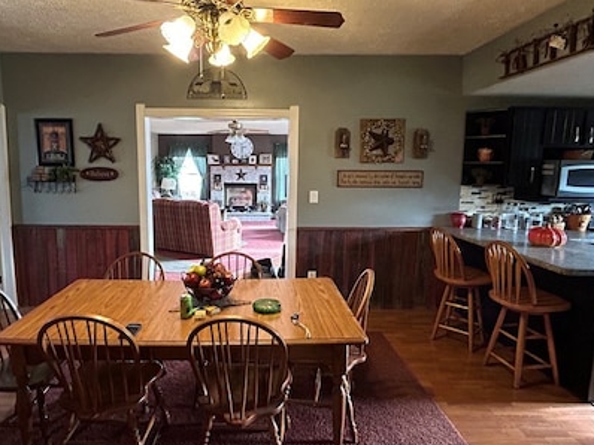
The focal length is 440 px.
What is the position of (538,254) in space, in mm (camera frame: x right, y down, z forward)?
(1564, 207, 3035)

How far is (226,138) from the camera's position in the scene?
10833 millimetres

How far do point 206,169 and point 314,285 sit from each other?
8.74 metres

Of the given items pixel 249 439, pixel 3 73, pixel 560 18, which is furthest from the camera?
pixel 3 73

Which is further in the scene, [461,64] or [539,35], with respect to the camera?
[461,64]

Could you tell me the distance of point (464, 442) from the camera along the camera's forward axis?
239 centimetres

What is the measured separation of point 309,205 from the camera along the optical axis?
13.9ft

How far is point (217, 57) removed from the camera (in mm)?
2221

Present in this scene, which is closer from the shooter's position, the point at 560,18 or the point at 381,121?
the point at 560,18

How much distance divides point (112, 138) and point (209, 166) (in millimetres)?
7048

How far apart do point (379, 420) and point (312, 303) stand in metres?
0.80

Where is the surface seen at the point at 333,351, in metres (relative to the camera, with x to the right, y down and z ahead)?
(0.16, 0.57, 1.99)

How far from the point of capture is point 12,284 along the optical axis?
12.9ft

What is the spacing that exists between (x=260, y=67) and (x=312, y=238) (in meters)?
1.66

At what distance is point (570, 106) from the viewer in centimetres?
442

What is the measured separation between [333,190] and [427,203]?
92cm

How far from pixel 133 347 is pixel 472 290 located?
8.73ft

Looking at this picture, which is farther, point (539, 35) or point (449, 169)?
point (449, 169)

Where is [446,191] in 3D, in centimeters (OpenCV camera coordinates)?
(142, -30, 434)

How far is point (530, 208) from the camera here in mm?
4506

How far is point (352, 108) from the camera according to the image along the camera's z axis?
4.14 meters

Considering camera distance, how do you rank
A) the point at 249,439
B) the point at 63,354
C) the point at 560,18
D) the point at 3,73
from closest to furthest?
1. the point at 63,354
2. the point at 249,439
3. the point at 560,18
4. the point at 3,73

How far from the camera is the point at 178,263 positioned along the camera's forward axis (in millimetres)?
6223
